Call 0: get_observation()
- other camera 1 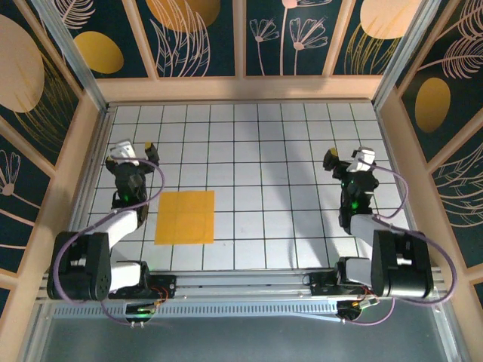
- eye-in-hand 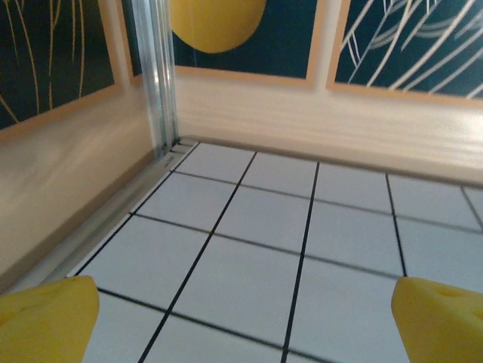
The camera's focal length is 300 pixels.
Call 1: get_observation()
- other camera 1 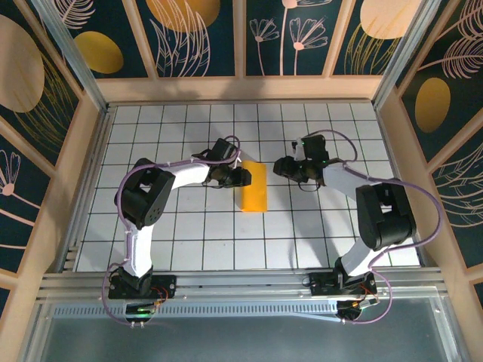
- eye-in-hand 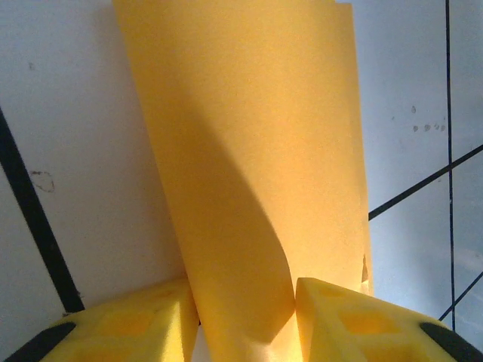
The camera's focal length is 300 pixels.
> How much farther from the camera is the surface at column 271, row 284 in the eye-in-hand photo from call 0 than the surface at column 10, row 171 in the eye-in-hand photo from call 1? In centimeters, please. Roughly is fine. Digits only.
21
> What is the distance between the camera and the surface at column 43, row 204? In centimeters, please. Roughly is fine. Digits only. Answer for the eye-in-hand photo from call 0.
34
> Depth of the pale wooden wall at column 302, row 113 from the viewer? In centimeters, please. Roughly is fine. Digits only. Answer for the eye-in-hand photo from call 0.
47
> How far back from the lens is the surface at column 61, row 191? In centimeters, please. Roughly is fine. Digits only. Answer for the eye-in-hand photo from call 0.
36
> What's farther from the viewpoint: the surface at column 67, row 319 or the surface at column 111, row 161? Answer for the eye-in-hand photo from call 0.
surface at column 111, row 161
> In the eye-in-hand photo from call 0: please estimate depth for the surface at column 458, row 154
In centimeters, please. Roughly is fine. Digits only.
43
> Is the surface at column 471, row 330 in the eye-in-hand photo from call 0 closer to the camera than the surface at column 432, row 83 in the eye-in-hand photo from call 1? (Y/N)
Y
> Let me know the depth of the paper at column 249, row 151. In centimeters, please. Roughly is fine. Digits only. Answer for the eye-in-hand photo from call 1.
9
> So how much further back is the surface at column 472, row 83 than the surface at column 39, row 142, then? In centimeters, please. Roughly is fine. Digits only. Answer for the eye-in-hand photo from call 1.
11
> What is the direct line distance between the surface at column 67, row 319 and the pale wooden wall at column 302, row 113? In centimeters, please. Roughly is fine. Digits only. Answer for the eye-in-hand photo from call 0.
44
